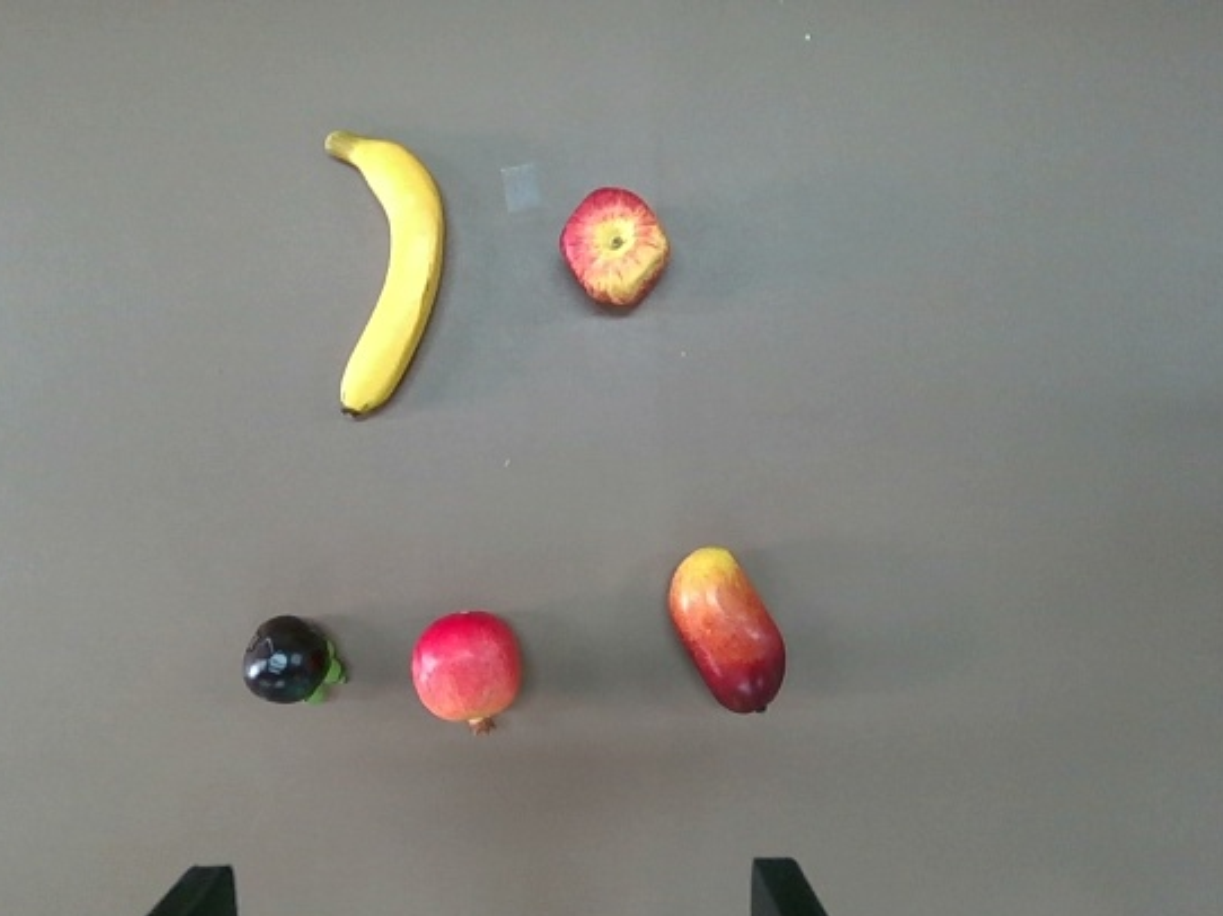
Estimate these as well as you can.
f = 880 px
Query: Gust hitting the banana on its outward-facing side: would it move left or right in the photo?
Result: right
Query: A curtain drawn across the picture starting from the left side would cover which first, the red apple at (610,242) or the banana?
Result: the banana
